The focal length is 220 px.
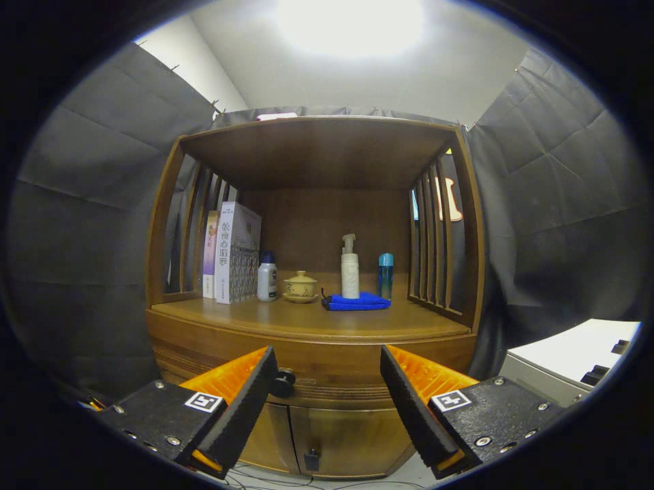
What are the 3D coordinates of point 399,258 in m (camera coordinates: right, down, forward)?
(0.208, 0.042, 0.616)

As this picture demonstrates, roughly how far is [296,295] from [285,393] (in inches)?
11.03

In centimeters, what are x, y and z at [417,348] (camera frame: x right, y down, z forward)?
(12.3, 16.0, 25.3)

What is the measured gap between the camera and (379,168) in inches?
19.39

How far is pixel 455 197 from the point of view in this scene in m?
1.02

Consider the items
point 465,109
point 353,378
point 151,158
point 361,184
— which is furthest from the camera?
point 465,109

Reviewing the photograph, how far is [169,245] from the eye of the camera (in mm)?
890

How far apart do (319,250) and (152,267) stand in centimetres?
44.0

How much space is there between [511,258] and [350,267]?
834 mm

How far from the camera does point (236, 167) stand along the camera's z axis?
0.49 metres

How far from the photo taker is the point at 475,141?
1.05 metres

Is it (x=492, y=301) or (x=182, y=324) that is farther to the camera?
(x=492, y=301)

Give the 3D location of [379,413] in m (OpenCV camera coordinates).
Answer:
(0.077, 0.280, 0.226)

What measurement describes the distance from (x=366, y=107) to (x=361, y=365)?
1516mm

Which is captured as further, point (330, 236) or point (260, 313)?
point (330, 236)

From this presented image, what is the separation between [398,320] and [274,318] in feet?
0.70

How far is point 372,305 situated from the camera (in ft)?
1.47

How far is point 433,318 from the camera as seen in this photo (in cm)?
34.6

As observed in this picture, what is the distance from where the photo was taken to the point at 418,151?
389 mm

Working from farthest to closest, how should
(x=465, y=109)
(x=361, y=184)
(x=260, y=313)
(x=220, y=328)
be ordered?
(x=465, y=109) > (x=361, y=184) > (x=260, y=313) > (x=220, y=328)

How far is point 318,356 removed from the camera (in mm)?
260

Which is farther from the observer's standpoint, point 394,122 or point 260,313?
point 260,313

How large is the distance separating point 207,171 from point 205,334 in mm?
425
